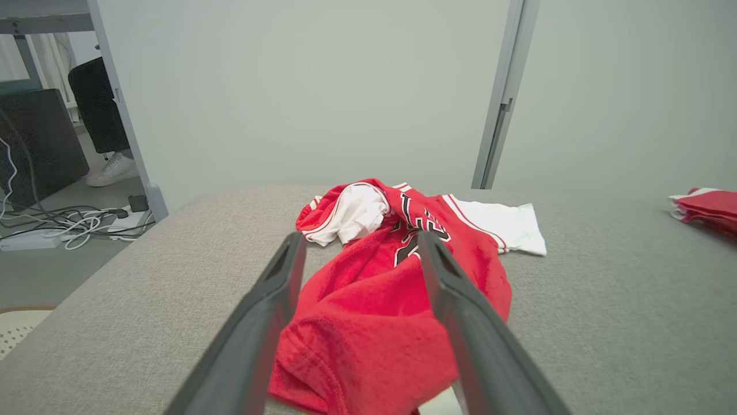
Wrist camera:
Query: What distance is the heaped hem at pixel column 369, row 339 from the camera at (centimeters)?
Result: About 17.5 cm from the camera.
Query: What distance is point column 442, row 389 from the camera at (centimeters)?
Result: About 17.6 cm from the camera.
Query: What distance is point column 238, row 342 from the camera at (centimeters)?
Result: About 6.4 cm from the camera.
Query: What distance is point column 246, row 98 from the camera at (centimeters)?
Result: About 73.7 cm from the camera.
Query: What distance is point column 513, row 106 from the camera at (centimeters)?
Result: About 75.0 cm from the camera.
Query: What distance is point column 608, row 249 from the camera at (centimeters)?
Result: About 34.2 cm from the camera.
